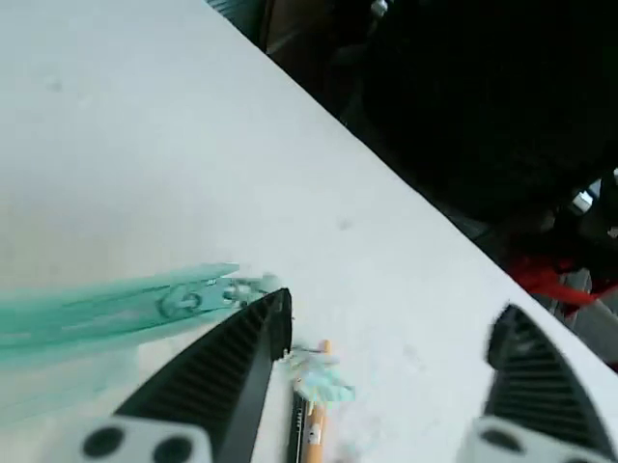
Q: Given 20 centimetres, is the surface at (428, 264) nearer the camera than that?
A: Nope
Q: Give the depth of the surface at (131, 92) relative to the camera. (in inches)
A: 15.3
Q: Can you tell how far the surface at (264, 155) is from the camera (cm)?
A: 41.3
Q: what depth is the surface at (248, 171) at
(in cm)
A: 40.0
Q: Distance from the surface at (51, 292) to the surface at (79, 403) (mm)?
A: 77
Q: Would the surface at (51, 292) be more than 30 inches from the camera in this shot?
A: Nope
